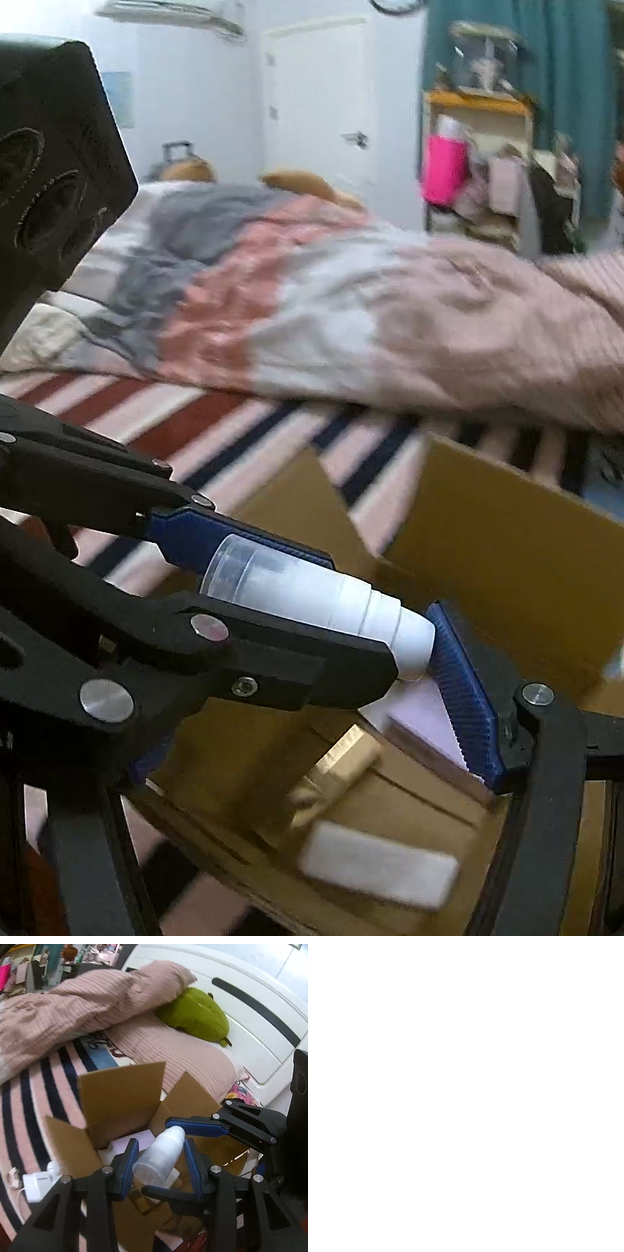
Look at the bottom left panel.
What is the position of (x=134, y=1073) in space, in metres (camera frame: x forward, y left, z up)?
(0.183, 0.025, 0.032)

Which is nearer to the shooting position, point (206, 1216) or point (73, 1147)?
point (206, 1216)

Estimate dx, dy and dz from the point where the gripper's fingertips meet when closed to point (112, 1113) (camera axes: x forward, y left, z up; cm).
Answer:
(6.1, 6.2, 2.0)

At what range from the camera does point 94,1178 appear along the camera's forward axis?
0.219ft

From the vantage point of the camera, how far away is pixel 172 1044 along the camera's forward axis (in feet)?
1.51

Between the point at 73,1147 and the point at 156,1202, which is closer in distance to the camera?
the point at 73,1147

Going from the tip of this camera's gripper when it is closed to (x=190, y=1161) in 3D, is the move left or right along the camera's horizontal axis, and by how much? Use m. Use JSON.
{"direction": "right", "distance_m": 0.017}

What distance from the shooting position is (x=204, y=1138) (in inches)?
7.45

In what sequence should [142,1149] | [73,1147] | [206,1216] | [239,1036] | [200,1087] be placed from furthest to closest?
[239,1036]
[142,1149]
[200,1087]
[73,1147]
[206,1216]

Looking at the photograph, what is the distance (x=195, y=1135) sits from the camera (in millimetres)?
123

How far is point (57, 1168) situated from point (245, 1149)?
290mm

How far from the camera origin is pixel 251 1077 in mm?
561

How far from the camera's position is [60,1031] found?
0.28 metres

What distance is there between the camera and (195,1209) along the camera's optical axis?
0.07m

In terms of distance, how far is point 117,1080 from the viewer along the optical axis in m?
0.17

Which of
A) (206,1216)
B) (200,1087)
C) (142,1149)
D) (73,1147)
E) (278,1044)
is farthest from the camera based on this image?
(278,1044)

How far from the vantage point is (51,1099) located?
0.28 m

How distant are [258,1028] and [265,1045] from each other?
0.279ft

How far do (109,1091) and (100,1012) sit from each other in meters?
0.29

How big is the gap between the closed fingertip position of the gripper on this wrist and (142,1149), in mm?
133

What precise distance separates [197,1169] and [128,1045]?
450 mm

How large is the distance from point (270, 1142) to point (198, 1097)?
12.3cm

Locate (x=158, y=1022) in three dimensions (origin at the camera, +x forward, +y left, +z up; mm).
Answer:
(563, -14, 326)

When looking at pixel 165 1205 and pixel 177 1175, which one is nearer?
pixel 165 1205

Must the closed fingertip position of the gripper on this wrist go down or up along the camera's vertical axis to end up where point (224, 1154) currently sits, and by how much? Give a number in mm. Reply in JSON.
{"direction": "down", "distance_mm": 35}

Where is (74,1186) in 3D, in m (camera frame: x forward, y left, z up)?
(0.065, 0.047, -0.051)

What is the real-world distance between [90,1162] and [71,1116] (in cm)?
18.6
